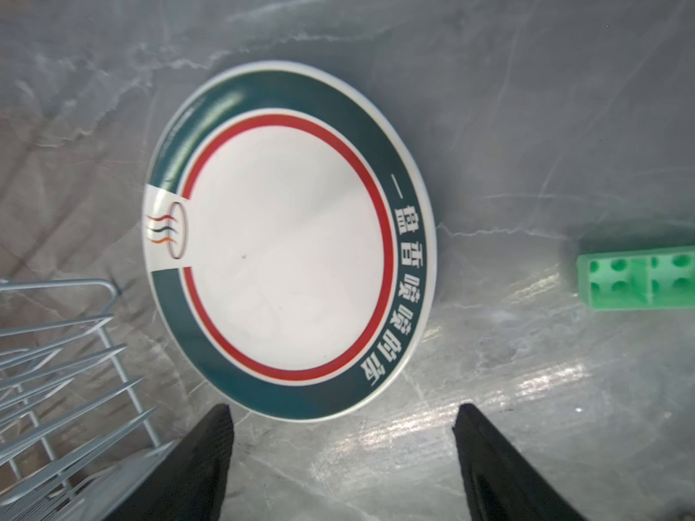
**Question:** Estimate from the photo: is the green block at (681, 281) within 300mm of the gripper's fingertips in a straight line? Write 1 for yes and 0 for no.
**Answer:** 1

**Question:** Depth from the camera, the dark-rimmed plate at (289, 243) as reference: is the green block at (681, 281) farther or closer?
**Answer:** closer

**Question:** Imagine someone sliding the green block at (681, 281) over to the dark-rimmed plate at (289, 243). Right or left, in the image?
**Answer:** left

